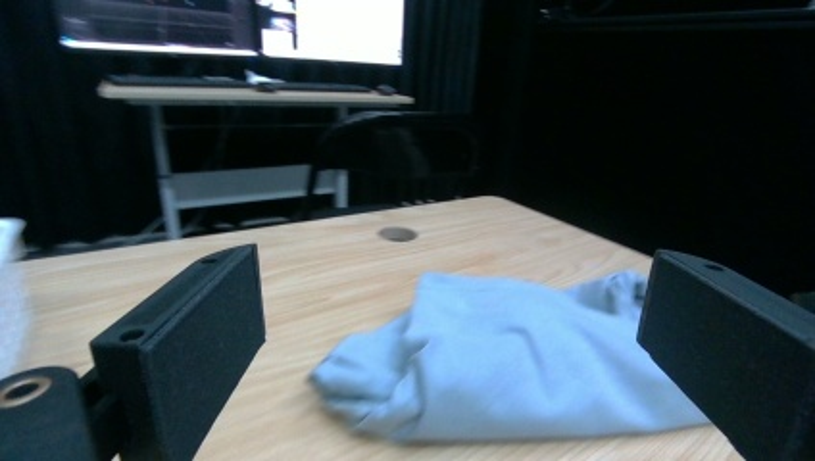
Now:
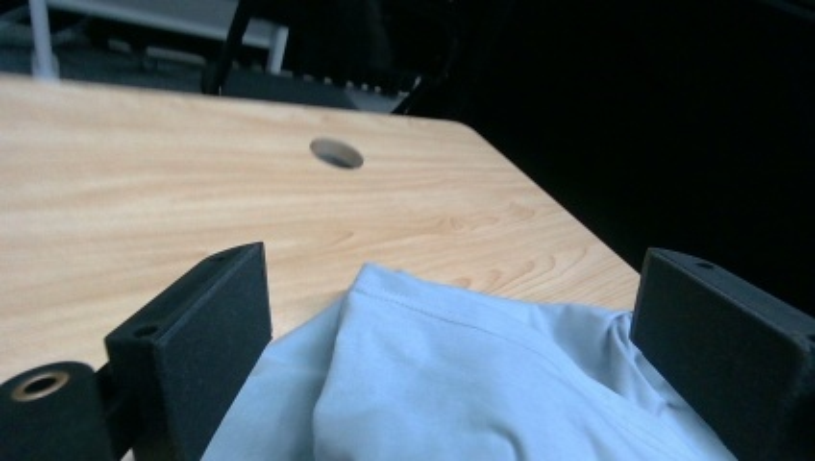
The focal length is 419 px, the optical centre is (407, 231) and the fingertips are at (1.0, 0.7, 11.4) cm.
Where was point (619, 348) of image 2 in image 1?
[615, 294]
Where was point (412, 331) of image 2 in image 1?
[458, 301]
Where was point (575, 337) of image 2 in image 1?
[587, 297]
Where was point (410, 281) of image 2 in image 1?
[457, 277]
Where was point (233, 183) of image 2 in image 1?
[334, 262]
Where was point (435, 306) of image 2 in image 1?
[475, 286]
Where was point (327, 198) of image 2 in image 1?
[397, 259]
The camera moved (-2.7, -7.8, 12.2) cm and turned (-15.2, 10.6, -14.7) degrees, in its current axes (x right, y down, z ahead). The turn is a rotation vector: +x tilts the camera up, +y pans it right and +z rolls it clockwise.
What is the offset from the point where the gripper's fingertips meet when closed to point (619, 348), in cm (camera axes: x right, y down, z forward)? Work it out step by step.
Same point in image 1: (615, 294)
Lens distortion: small
Corrected for the turn = (615, 294) rotated by (15.2, -10.6, 14.7) degrees = (516, 220)
Shift in y = 220 - 348 = -128 px
Pixels from centre = 220 - 231 = -11 px
Depth = (focal length · move down - pixels from centre · move ahead) / shift = (419 · (-7.8) - (-11) · 12.2) / (-128) = (-3268.2 - (-134.2)) / (-128) = -3134 / (-128) = 24.5 cm
Right of the camera = (x - centre x) · depth / focal length = (619 - 407) · 24.5 / 419 = 12.4 cm
Down from the camera = (y - centre y) · depth / focal length = (348 - 231) · 24.5 / 419 = 6.8 cm
From the fingertips = (right, down, depth) - fingertips = (12.4, 6.8, 24.5) - (1.0, 0.7, 11.4) = (11.4, 6.1, 13.1) cm
Between the fingers? no
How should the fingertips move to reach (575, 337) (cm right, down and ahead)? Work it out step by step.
Same point in image 1: (587, 297)
Lens distortion: small
Corrected for the turn = (587, 297) rotated by (15.2, -10.6, 14.7) degrees = (492, 216)
Shift in y = 216 - 337 = -121 px
Pixels from centre = 216 - 231 = -15 px
Depth = (focal length · move down - pixels from centre · move ahead) / shift = (419 · (-7.8) - (-15) · 12.2) / (-121) = (-3268.2 - (-183)) / (-121) = -3085.2 / (-121) = 25.5 cm
Right of the camera = (x - centre x) · depth / focal length = (575 - 407) · 25.5 / 419 = 10.2 cm
Down from the camera = (y - centre y) · depth / focal length = (337 - 231) · 25.5 / 419 = 6.5 cm
From the fingertips = (right, down, depth) - fingertips = (10.2, 6.5, 25.5) - (1.0, 0.7, 11.4) = (9.2, 5.8, 14.1) cm
Between the fingers? no
